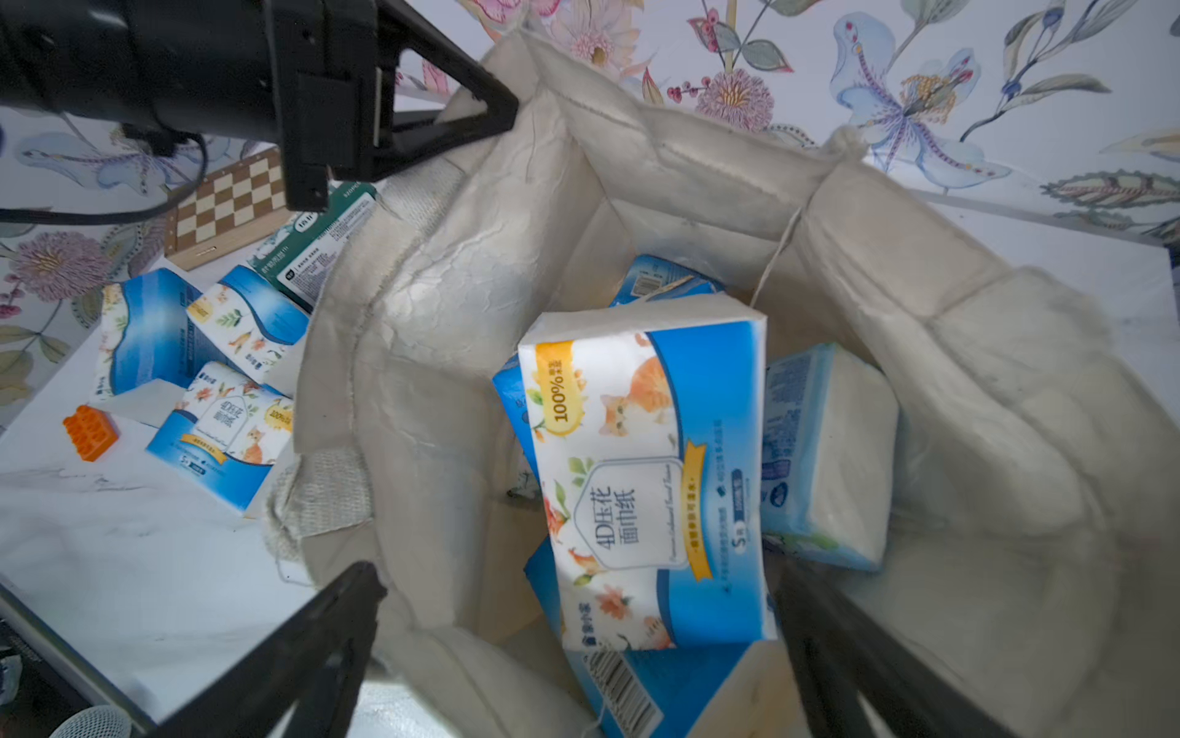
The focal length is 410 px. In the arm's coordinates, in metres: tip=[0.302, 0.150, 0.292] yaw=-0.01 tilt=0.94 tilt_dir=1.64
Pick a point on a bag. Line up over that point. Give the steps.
Bag: at (993, 449)
Going straight down, the gripper lands at: (601, 586)
Gap right in the image ≈ 0.152 m
Gap up in the image ≈ 0.045 m
Image right, in the arm's axes = (cos(yaw), sin(yaw)) = (cos(-0.01), sin(-0.01)) = (1.000, -0.010)
Image up, in the arm's axes = (-sin(yaw), cos(yaw)) = (0.010, 1.000)
Move = gap right × image right + gap up × image up = 0.152 × (1.000, -0.010) + 0.045 × (0.010, 1.000) = (0.152, 0.043) m
Goal = tip + move = (0.302, 0.150) + (0.152, 0.043) = (0.454, 0.193) m
Distance to move = √(0.152² + 0.043²) = 0.158 m
Lined up already (within 0.02 m)? 0.158 ≥ 0.02, so no
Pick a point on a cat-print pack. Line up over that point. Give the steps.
Cat-print pack: at (645, 377)
Going straight down, the gripper lands at: (601, 586)
Gap right in the image ≈ 0.020 m
Gap up in the image ≈ 0.062 m
Image right, in the arm's axes = (cos(yaw), sin(yaw)) = (cos(-0.01), sin(-0.01)) = (1.000, -0.010)
Image up, in the arm's axes = (-sin(yaw), cos(yaw)) = (0.010, 1.000)
Move = gap right × image right + gap up × image up = 0.020 × (1.000, -0.010) + 0.062 × (0.010, 1.000) = (0.021, 0.062) m
Goal = tip + move = (0.302, 0.150) + (0.021, 0.062) = (0.323, 0.212) m
Distance to move = √(0.021² + 0.062²) = 0.065 m
Lined up already (within 0.02 m)? 0.065 ≥ 0.02, so no
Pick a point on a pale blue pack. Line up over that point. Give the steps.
Pale blue pack: at (657, 280)
Going straight down, the gripper lands at: (601, 586)
Gap right in the image ≈ 0.039 m
Gap up in the image ≈ 0.173 m
Image right, in the arm's axes = (cos(yaw), sin(yaw)) = (cos(-0.01), sin(-0.01)) = (1.000, -0.010)
Image up, in the arm's axes = (-sin(yaw), cos(yaw)) = (0.010, 1.000)
Move = gap right × image right + gap up × image up = 0.039 × (1.000, -0.010) + 0.173 × (0.010, 1.000) = (0.041, 0.173) m
Goal = tip + move = (0.302, 0.150) + (0.041, 0.173) = (0.343, 0.323) m
Distance to move = √(0.041² + 0.173²) = 0.178 m
Lined up already (within 0.02 m)? 0.178 ≥ 0.02, so no
